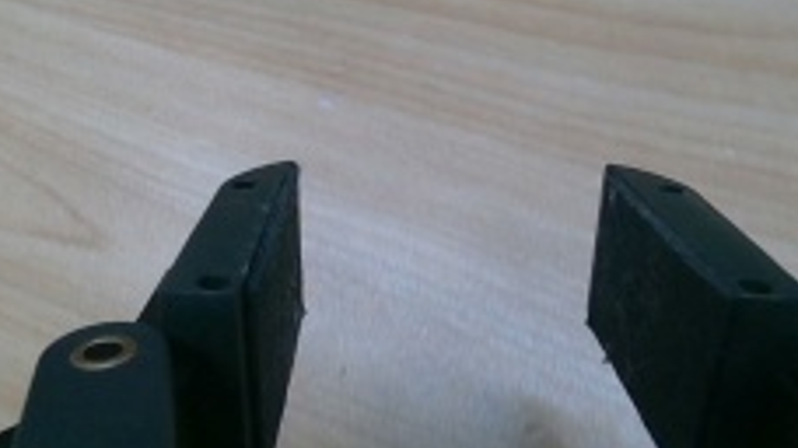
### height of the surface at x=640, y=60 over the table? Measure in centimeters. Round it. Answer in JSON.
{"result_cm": 0}

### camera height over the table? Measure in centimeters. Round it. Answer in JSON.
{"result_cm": 12}

